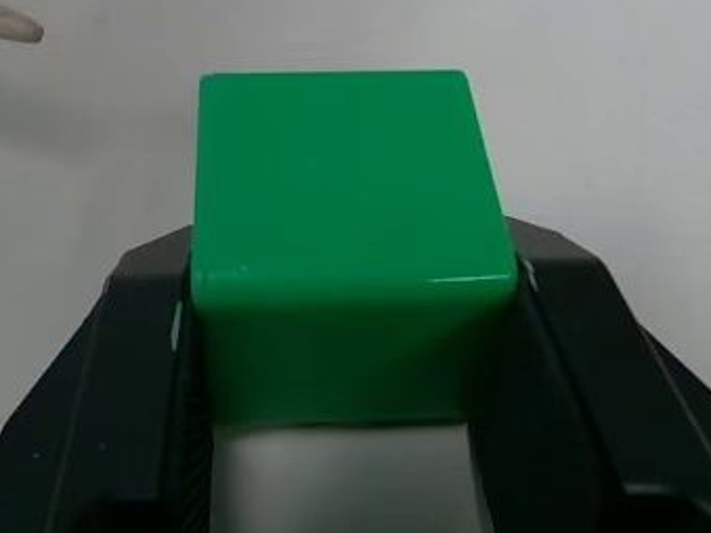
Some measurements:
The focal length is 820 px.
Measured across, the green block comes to 0.029 m.
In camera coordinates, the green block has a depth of 0.073 m.
